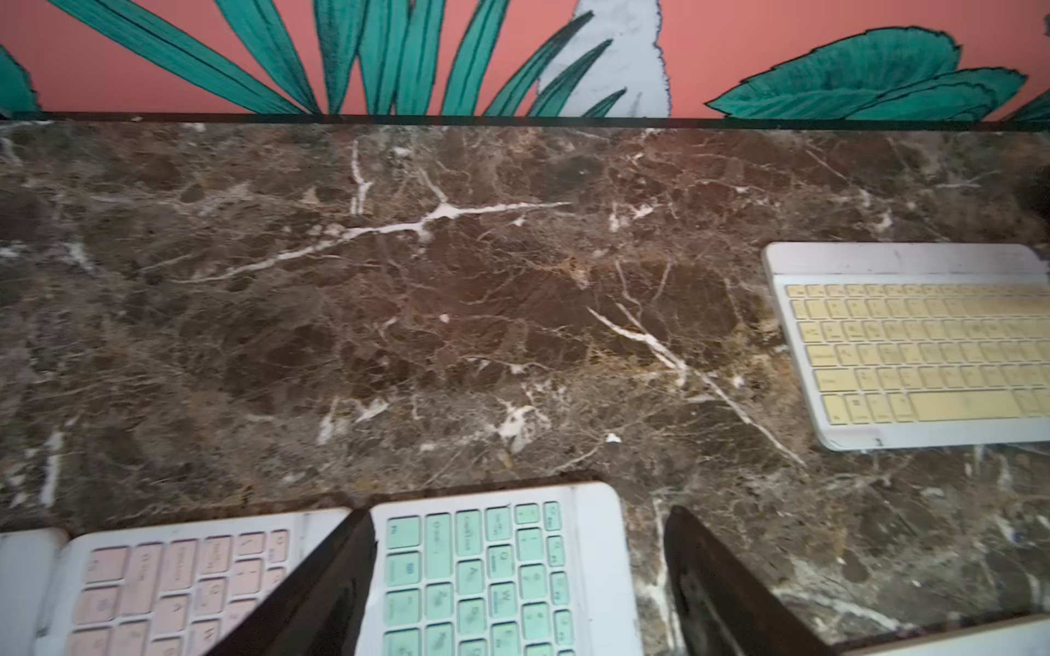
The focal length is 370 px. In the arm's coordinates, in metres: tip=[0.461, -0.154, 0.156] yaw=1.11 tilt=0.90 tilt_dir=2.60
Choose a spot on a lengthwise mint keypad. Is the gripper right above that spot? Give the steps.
Lengthwise mint keypad: at (479, 597)
Where the gripper would land: (493, 511)
Offset right in the image ≈ -0.006 m
Offset up in the image ≈ -0.039 m
Image right, in the arm's axes = (cos(yaw), sin(yaw)) = (cos(1.11), sin(1.11)) = (0.445, 0.896)
Image up, in the arm's axes = (-sin(yaw), cos(yaw)) = (-0.896, 0.445)
Move = offset right × image right + offset up × image up = -0.006 × (0.445, 0.896) + (-0.039) × (-0.896, 0.445) = (0.032, -0.023) m
Goal = tip + move = (0.461, -0.154) + (0.032, -0.023) = (0.493, -0.177) m
Length of the move = √(0.032² + (-0.023)²) = 0.039 m
Lined up (within 0.02 m)? 0.039 ≥ 0.02, so no
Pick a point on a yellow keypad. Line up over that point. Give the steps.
Yellow keypad: at (916, 351)
Where the gripper would land: (493, 511)
Offset right in the image ≈ 0.314 m
Offset up in the image ≈ 0.100 m
Image right, in the arm's axes = (cos(yaw), sin(yaw)) = (cos(1.11), sin(1.11)) = (0.445, 0.896)
Image up, in the arm's axes = (-sin(yaw), cos(yaw)) = (-0.896, 0.445)
Move = offset right × image right + offset up × image up = 0.314 × (0.445, 0.896) + 0.100 × (-0.896, 0.445) = (0.050, 0.326) m
Goal = tip + move = (0.461, -0.154) + (0.050, 0.326) = (0.511, 0.172) m
Length of the move = √(0.050² + 0.326²) = 0.330 m
Already lined up (within 0.02 m)? 0.330 ≥ 0.02, so no
